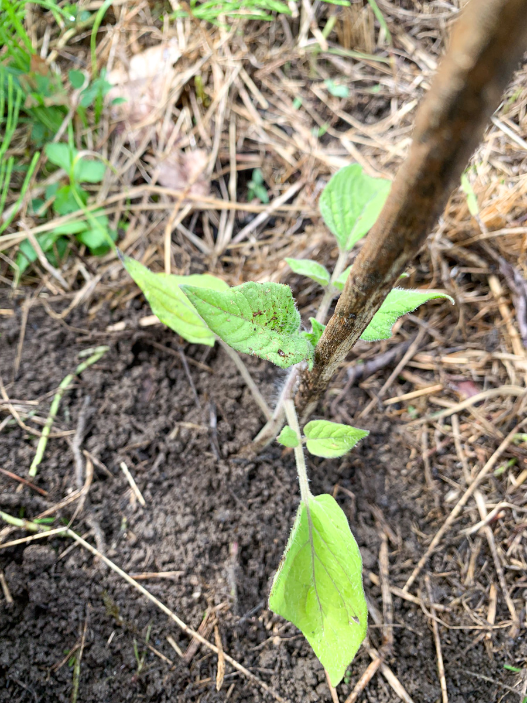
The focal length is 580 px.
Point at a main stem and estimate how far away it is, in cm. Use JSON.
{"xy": [295, 369], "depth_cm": 23.4}
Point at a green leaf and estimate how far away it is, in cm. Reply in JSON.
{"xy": [322, 584], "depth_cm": 20.9}
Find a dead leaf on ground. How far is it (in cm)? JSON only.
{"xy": [143, 83], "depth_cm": 37.6}
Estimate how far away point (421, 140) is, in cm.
12.5
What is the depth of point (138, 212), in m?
0.34
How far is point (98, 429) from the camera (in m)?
0.28
